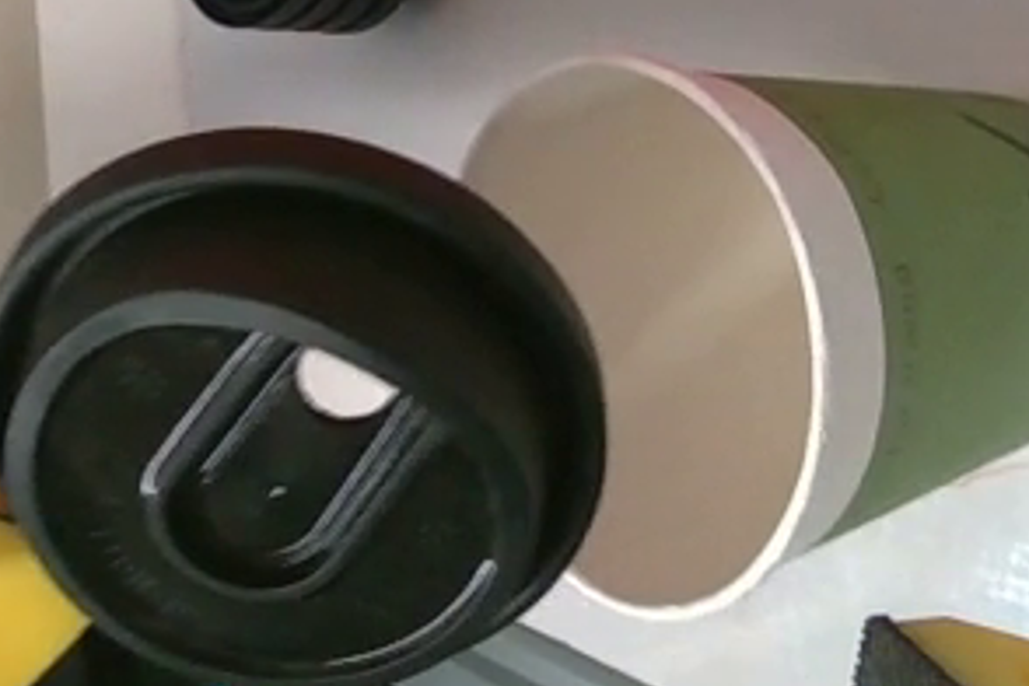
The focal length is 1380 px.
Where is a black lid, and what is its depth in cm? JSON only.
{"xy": [253, 537], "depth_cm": 17.6}
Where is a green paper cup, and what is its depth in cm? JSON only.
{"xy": [852, 292], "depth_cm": 18.2}
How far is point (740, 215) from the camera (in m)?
0.27
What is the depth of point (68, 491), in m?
0.18
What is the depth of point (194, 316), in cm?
16.1
